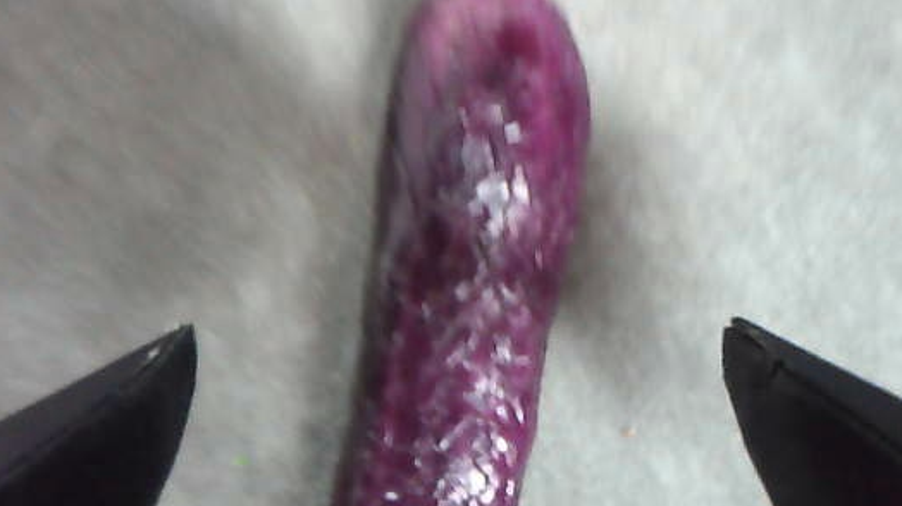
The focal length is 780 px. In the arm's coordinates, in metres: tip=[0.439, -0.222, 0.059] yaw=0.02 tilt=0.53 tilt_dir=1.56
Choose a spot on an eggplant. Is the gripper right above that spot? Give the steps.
Eggplant: at (475, 329)
Where the gripper would land: (460, 346)
Gap right in the image ~ 0.003 m
Gap up in the image ~ 0.003 m
Image right, in the arm's axes = (cos(yaw), sin(yaw)) = (cos(0.02), sin(0.02)) = (1.000, 0.020)
Image up, in the arm's axes = (-sin(yaw), cos(yaw)) = (-0.020, 1.000)
Move = gap right * image right + gap up * image up = 0.003 * (1.000, 0.020) + 0.003 * (-0.020, 1.000) = (0.003, 0.003) m
Target = tip + move = (0.439, -0.222) + (0.003, 0.003) = (0.442, -0.219) m
Length of the move = sqrt(0.003**2 + 0.003**2) = 0.004 m
Lined up (within 0.02 m)? 0.004 < 0.02, so yes
